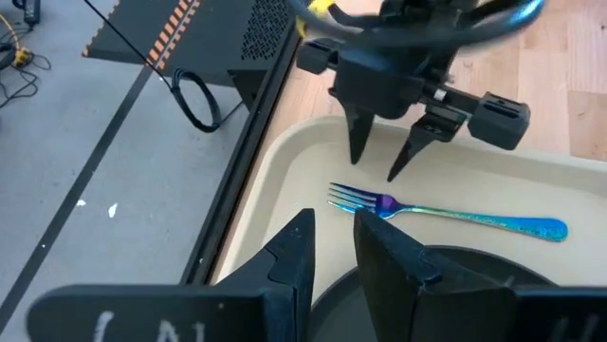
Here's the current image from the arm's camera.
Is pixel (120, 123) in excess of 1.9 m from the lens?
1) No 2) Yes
1) No
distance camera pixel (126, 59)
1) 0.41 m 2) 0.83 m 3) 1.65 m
3) 1.65 m
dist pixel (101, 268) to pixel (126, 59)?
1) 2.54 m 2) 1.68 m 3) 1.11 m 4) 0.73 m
3) 1.11 m
